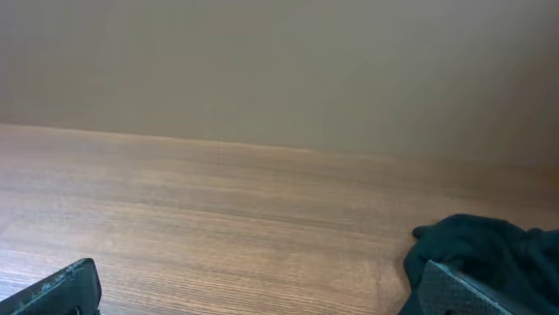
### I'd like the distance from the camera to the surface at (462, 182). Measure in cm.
53.6 centimetres.

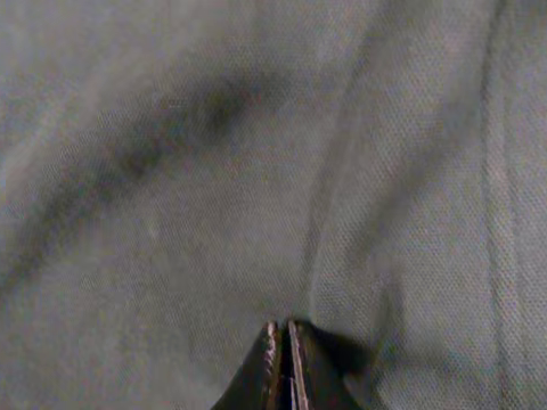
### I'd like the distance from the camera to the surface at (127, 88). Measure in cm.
11.3 centimetres.

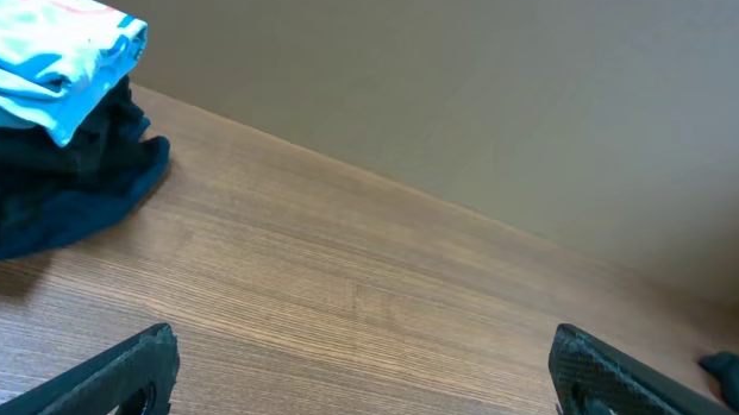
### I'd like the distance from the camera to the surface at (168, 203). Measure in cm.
37.3 centimetres.

